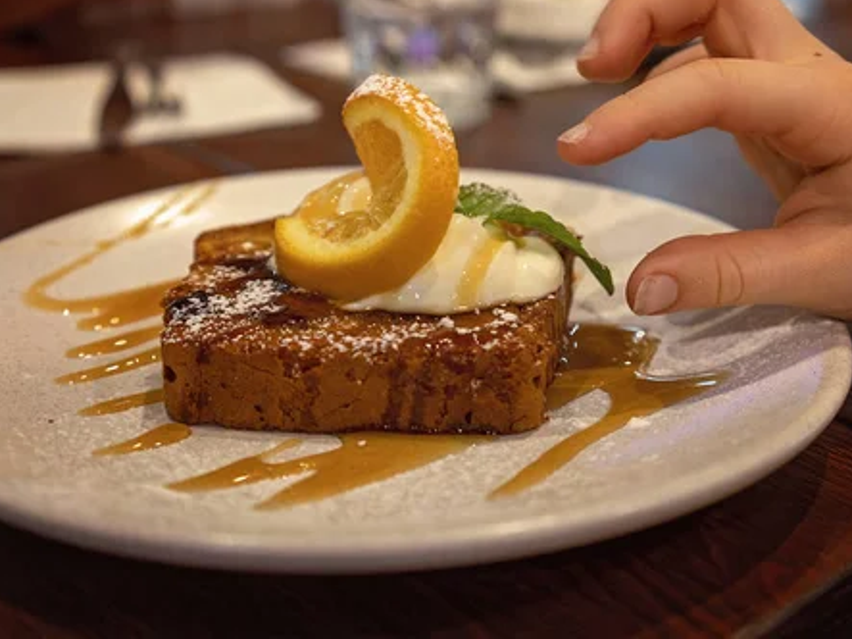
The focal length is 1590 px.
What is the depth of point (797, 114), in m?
0.401
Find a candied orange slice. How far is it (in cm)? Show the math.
Position in the image: (379, 210)
Endpoints: (325, 293), (429, 99)
Apparent span = sqrt((429 - 325)**2 + (293 - 99)**2) = 220 px
True span ~ 5.6 cm
Depth = focal length * true span / apparent span = 1590 * 5.6 / 220 = 40.5 cm
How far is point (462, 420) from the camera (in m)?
0.387
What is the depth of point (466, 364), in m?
0.386
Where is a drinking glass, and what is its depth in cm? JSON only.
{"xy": [427, 0], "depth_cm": 75.3}
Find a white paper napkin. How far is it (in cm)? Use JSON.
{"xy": [81, 101], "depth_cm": 70.4}
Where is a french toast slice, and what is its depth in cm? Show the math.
Position in the image: (347, 355)
Endpoints: (162, 335), (551, 378)
Apparent span = sqrt((551 - 162)**2 + (378 - 335)**2) = 391 px
True span ~ 9.6 cm
Depth = focal length * true span / apparent span = 1590 * 9.6 / 391 = 39.0 cm
